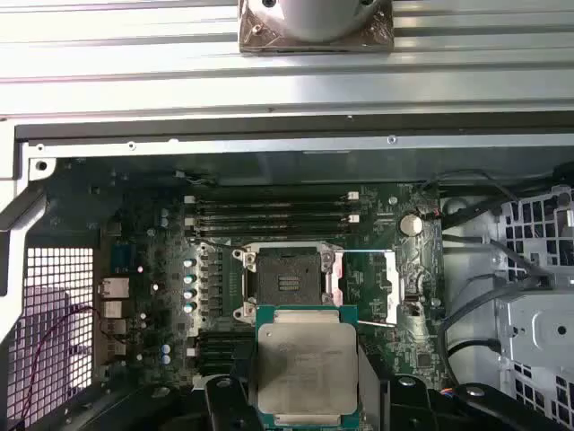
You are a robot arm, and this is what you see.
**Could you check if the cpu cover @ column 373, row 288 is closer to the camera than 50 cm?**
Yes.

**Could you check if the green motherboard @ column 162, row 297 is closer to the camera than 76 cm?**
Yes.

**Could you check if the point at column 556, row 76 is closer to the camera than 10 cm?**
No.

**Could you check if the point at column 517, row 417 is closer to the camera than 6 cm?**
No.

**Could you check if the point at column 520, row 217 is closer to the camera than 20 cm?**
No.

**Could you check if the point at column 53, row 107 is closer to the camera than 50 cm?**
Yes.

